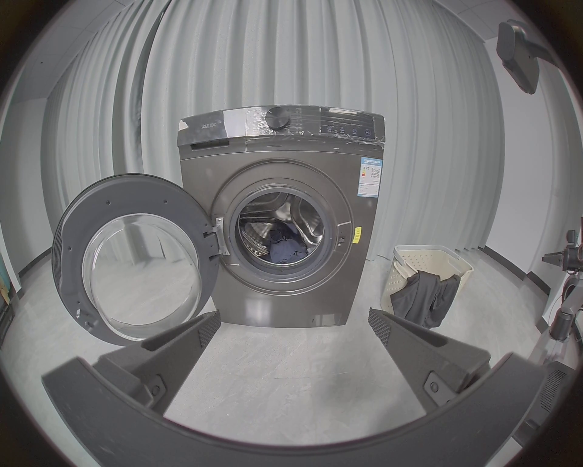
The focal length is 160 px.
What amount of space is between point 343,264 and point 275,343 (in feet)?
1.473

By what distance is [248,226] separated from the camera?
80.2cm

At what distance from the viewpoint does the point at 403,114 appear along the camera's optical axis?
0.755 meters

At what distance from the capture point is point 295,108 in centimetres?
33.7

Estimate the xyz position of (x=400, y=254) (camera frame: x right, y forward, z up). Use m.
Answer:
(0.540, 0.683, -0.107)

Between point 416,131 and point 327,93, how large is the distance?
0.649 meters

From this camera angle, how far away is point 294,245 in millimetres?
744

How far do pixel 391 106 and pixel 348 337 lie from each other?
4.380 feet

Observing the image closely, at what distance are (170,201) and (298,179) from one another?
1.078ft

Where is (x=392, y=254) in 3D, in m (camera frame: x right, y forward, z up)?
(0.823, 1.139, -0.178)

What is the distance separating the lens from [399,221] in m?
1.039

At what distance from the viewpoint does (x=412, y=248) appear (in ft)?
2.228

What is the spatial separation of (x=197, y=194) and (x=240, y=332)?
60.9cm

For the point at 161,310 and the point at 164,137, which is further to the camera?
the point at 164,137

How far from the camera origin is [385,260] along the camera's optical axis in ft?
3.864

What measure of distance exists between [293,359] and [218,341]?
0.333 m

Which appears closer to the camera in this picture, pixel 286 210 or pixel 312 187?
pixel 312 187

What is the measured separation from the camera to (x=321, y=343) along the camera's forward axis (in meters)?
0.592

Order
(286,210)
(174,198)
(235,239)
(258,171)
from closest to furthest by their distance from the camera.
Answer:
(174,198) < (258,171) < (235,239) < (286,210)

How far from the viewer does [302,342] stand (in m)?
0.597

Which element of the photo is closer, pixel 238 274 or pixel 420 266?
pixel 238 274

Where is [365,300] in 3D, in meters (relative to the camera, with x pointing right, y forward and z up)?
(0.422, 0.808, -0.391)

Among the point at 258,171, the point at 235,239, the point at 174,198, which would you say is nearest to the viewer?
the point at 174,198
